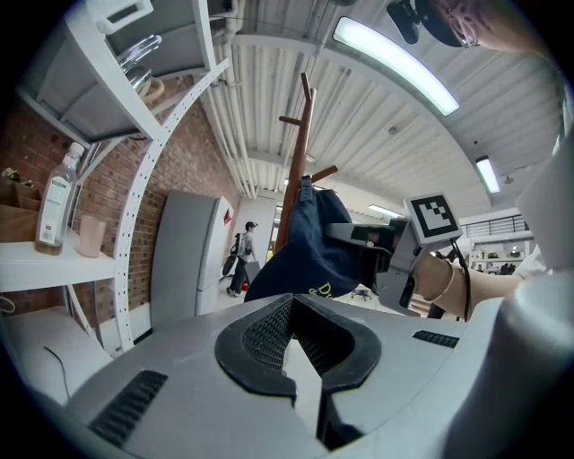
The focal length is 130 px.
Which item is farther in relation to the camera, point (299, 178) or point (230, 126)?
point (230, 126)

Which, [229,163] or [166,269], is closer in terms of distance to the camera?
[166,269]

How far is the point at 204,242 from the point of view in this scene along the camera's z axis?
1.049m

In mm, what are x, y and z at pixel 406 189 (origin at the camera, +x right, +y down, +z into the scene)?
(2758, -918, 2544)

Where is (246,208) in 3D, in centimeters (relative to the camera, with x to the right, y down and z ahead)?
(-135.5, -63.2, 411.9)

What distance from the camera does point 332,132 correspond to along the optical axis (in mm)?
1728

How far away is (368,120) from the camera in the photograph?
135.6 centimetres

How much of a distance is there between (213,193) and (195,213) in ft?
4.287

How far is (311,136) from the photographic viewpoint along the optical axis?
1.903 m

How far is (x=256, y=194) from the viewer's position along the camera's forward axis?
4074mm

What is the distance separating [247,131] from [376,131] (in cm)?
200.2

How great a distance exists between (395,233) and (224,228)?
1.472 meters

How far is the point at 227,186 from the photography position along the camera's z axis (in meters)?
2.729

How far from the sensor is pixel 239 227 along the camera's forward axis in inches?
158.35

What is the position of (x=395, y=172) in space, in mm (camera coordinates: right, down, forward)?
(2088, -1100, 2150)

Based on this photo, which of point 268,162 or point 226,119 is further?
point 268,162

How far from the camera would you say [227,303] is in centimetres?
221.1

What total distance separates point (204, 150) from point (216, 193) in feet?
2.968

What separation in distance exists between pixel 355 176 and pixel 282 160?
5.239ft

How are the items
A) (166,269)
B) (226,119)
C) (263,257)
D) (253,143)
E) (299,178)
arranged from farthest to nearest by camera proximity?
(263,257) > (253,143) > (226,119) > (166,269) > (299,178)

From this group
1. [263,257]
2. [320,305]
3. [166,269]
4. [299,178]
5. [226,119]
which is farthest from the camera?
[263,257]

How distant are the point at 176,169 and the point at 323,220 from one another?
64.23 inches

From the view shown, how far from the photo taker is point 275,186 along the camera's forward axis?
3.904 metres
